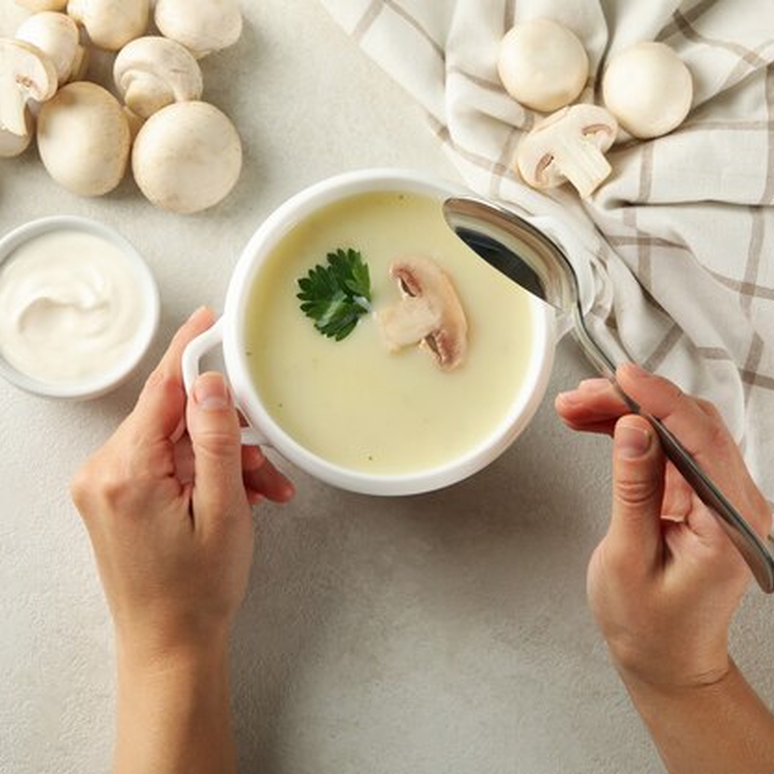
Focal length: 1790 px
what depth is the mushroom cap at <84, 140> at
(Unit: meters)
0.730
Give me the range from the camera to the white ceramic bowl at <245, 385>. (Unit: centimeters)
67.3
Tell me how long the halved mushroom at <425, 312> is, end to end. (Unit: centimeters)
4.6
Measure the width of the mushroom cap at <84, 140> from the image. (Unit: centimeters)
3.8
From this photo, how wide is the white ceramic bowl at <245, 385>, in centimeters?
12.4
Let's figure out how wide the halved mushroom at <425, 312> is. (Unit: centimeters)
3.2
